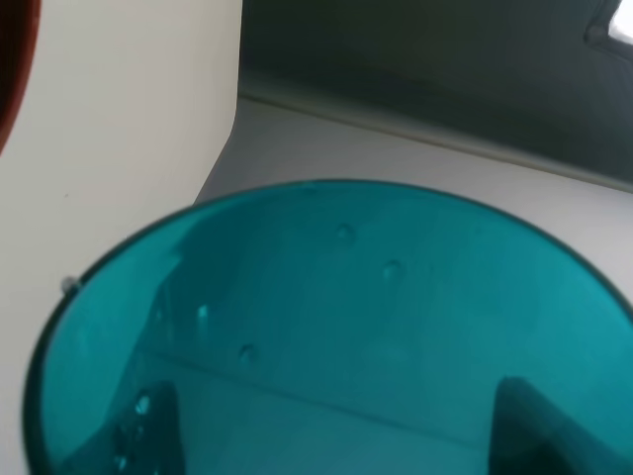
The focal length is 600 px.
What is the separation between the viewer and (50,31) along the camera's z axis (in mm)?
273

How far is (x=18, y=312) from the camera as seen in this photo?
0.309 m

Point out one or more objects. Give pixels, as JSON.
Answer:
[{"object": "red cup", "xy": [11, 69]}, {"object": "teal cup", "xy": [325, 335]}]

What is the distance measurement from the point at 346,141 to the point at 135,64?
0.380 metres

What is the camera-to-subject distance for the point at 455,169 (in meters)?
0.717

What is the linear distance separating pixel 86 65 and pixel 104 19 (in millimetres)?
27

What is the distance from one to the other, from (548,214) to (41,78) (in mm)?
578

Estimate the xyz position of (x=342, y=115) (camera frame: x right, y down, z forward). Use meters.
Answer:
(0.029, -0.151, 0.735)

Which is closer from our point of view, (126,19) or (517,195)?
(126,19)

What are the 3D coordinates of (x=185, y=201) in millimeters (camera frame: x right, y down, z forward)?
(-115, -33, 522)

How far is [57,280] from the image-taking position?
34.1 cm

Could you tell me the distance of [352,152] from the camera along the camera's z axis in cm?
70.6

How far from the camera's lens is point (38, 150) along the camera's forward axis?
28.8 centimetres

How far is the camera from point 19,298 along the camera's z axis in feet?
1.006

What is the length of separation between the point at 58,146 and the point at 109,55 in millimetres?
62

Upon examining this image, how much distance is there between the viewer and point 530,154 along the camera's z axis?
2.475 feet

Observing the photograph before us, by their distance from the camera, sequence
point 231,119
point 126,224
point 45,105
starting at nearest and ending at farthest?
point 45,105 < point 126,224 < point 231,119

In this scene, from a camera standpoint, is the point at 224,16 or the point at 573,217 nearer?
the point at 224,16
